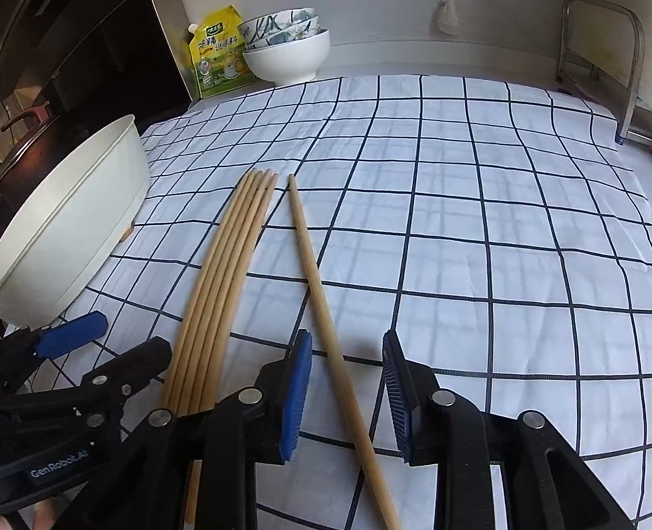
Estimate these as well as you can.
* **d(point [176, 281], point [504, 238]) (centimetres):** 21
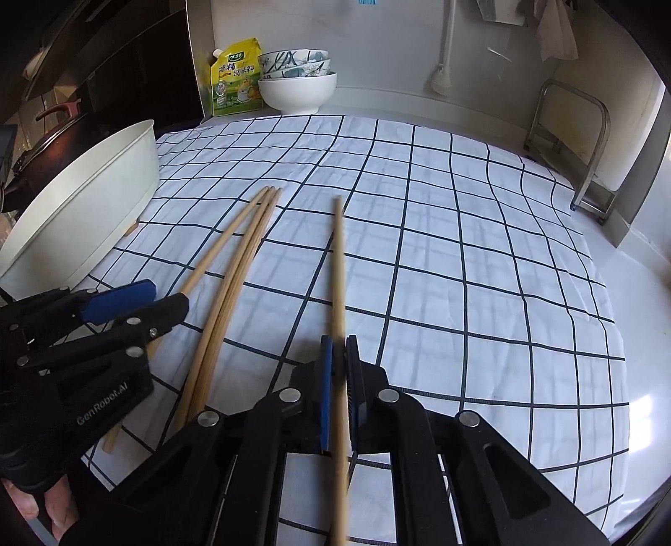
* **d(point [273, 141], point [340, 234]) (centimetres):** 20
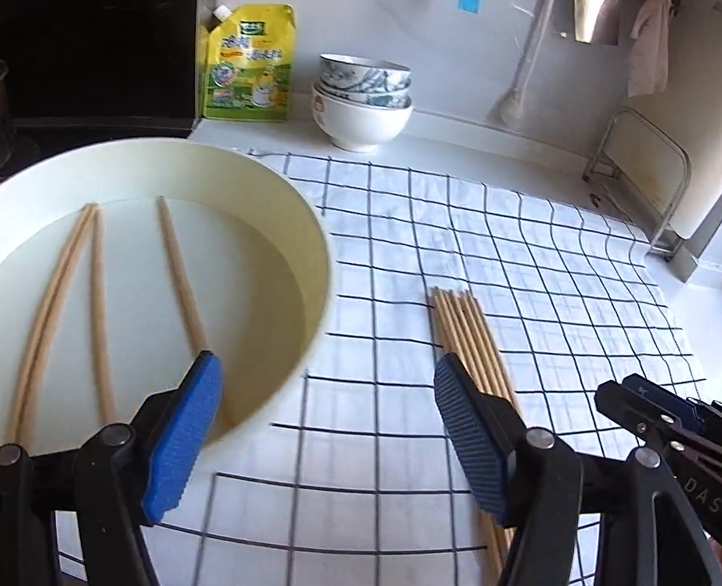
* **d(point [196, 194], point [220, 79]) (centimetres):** 27
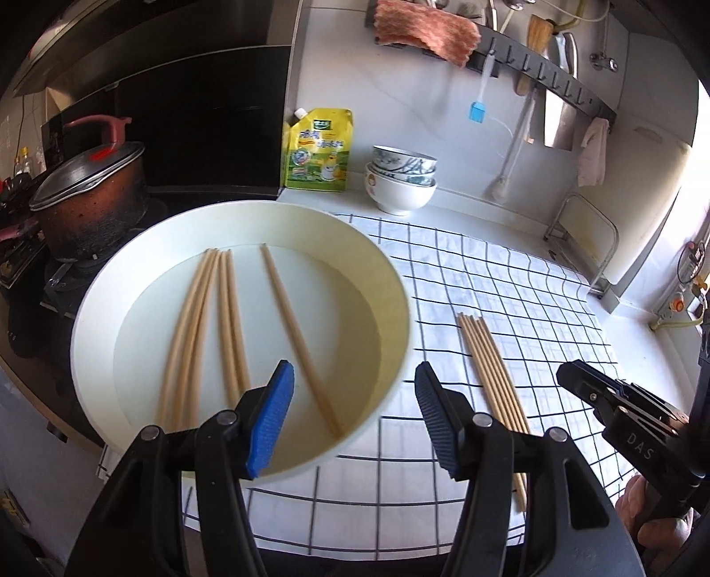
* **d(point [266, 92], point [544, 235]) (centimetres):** 73
